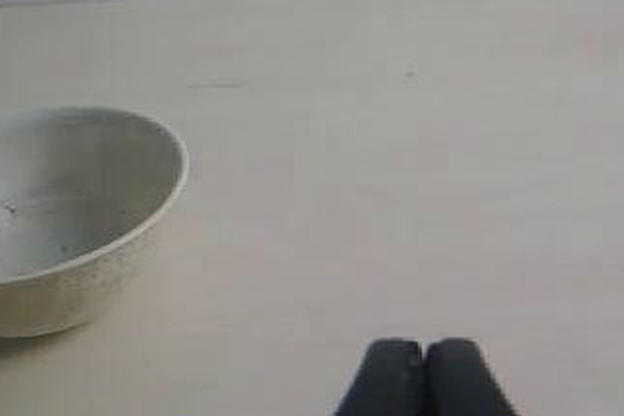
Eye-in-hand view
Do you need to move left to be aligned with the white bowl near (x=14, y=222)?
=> yes
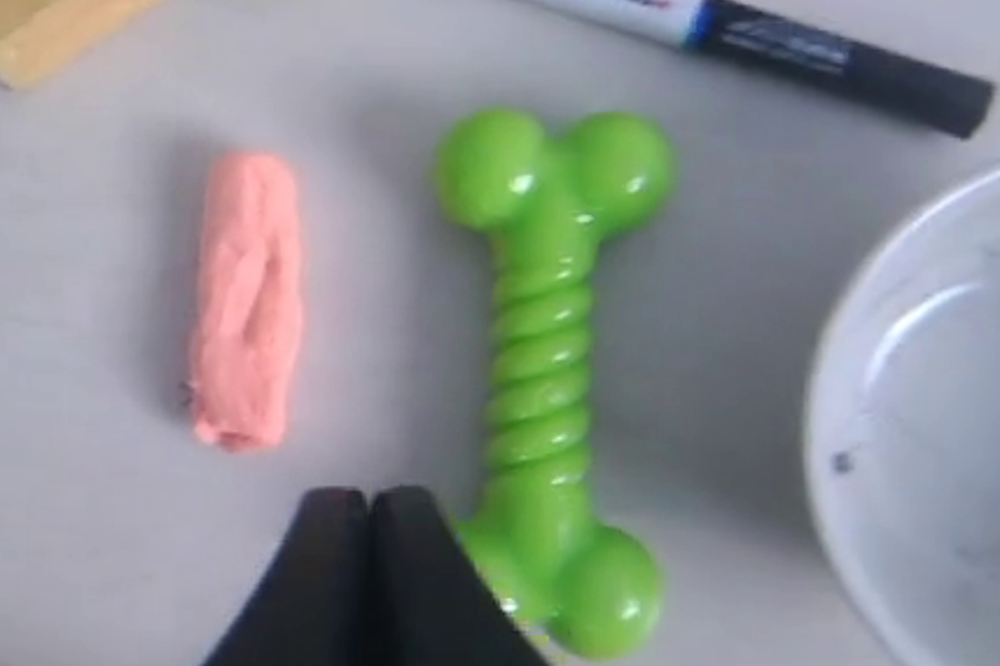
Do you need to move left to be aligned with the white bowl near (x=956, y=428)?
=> no
